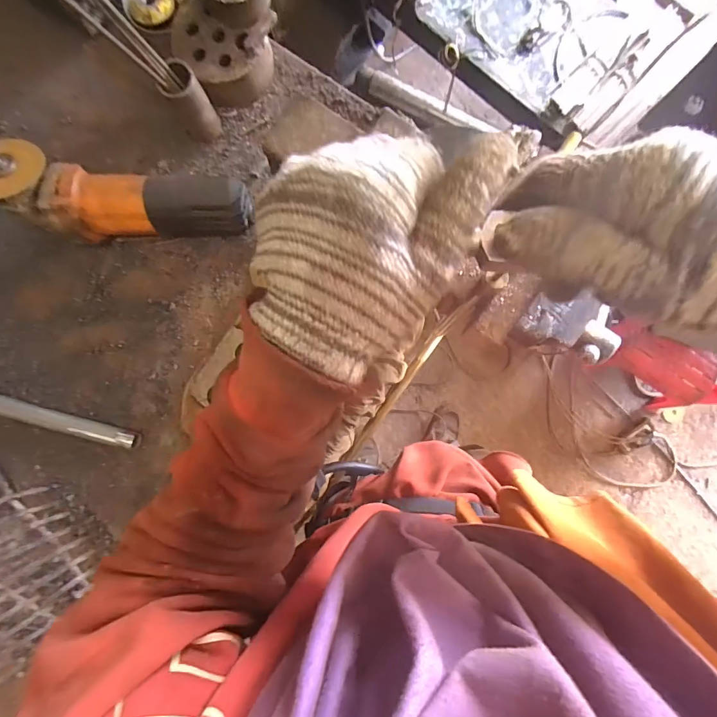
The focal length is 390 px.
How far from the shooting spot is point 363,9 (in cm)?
117.5

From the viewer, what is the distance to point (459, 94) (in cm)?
130.7

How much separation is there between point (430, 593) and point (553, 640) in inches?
2.38

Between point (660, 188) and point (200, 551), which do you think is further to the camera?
point (200, 551)

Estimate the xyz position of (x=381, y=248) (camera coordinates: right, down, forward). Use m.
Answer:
(0.010, -0.048, 0.176)

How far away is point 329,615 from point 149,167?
21.50 inches

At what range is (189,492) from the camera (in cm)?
23.6

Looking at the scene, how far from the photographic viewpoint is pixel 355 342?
0.198 meters

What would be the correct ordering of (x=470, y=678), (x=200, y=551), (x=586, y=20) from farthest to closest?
1. (x=586, y=20)
2. (x=200, y=551)
3. (x=470, y=678)

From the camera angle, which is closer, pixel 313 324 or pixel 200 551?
pixel 313 324

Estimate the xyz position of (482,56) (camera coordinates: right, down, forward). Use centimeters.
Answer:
(29.3, -70.7, 96.8)

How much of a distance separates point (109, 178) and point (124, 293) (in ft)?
0.445

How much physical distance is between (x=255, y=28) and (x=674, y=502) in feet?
5.204

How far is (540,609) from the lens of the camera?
181 millimetres

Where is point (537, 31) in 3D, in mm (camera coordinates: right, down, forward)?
(416, -754, 955)

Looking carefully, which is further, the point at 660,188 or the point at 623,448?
the point at 623,448

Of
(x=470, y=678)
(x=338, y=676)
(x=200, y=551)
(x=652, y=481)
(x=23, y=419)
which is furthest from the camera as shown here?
(x=652, y=481)

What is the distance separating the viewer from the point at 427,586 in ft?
0.664

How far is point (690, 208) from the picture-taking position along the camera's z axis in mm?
154

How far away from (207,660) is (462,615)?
152 millimetres

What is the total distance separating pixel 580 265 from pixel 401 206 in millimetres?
88

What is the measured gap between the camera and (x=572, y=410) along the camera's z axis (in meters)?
1.263

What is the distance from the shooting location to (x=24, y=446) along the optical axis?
0.483m
